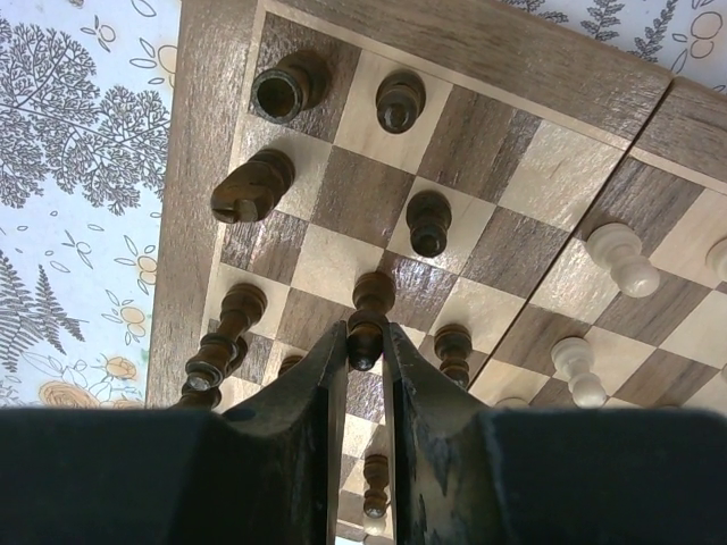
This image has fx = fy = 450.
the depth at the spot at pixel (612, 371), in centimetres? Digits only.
18.5
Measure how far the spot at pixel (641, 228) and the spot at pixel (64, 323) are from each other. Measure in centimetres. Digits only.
27.7
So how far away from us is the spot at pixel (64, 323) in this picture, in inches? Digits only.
9.4
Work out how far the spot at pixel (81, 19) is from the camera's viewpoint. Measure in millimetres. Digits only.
158
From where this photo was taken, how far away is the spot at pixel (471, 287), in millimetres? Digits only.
170
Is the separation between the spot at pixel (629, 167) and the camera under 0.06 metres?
no
